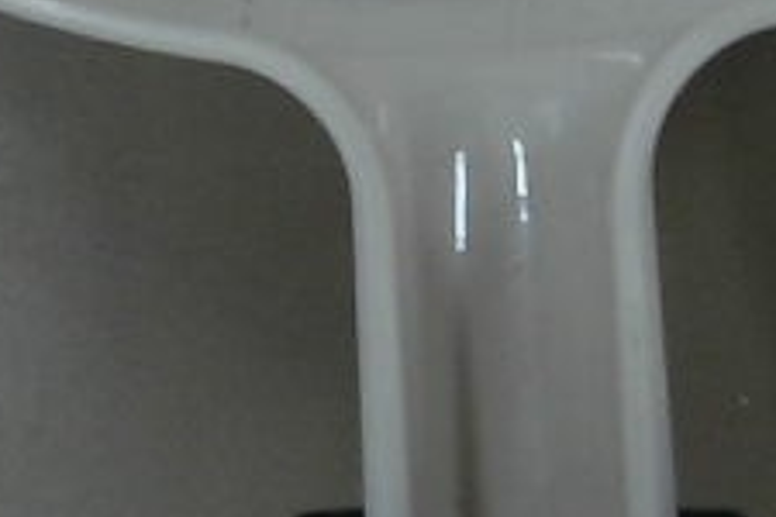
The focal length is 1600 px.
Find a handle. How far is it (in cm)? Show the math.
Pixel: (501, 180)
Edge pixels: (366, 470), (665, 456)
Apparent size = √((665 − 366)² + (470 − 456)²) = 299 px
True size ≈ 2.8 cm
Distance = focal length × true size ÷ apparent size = 1600 × 2.8 ÷ 299 = 15.0 cm
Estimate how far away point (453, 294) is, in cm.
15.6
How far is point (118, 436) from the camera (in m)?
0.242
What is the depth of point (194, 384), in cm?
24.1
